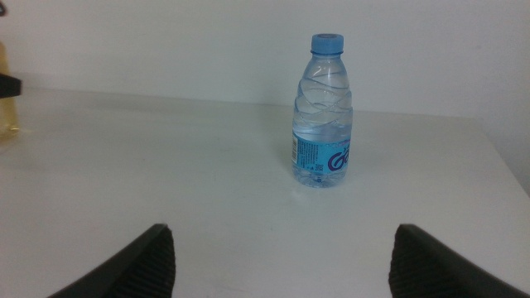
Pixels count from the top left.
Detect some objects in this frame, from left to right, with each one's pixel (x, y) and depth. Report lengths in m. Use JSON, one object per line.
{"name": "yellow plastic bottle", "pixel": [9, 127], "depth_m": 0.554}
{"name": "clear plastic water bottle", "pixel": [323, 109], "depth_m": 0.381}

